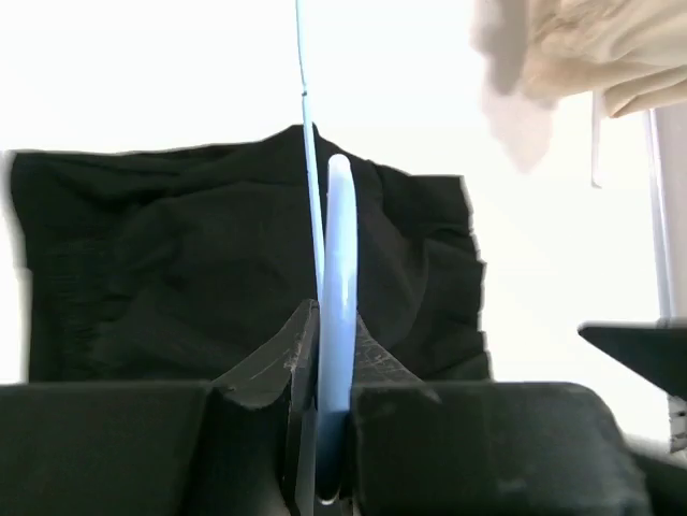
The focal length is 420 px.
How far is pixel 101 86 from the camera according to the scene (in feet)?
1.111

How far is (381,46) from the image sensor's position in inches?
17.39

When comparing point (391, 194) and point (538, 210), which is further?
point (538, 210)

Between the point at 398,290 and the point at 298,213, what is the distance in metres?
0.111

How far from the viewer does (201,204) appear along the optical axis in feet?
1.062

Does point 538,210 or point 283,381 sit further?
point 538,210

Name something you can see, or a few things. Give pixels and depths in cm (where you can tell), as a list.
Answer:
- trousers (161, 268): 31.1 cm
- blue hanger (339, 246)

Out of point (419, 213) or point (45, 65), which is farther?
point (419, 213)

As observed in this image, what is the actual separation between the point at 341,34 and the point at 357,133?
104mm

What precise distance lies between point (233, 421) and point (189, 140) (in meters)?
0.363

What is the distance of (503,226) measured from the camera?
19.00 inches

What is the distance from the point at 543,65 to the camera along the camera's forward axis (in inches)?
16.62

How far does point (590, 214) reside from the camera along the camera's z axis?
539 millimetres

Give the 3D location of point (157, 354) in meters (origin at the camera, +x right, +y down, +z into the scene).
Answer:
(-0.134, 0.064, 0.296)

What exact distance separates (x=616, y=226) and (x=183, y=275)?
1.783 ft

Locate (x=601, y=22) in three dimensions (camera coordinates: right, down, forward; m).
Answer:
(0.216, -0.204, 0.351)

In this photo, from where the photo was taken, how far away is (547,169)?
0.517 meters

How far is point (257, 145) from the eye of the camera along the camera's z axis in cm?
36.1
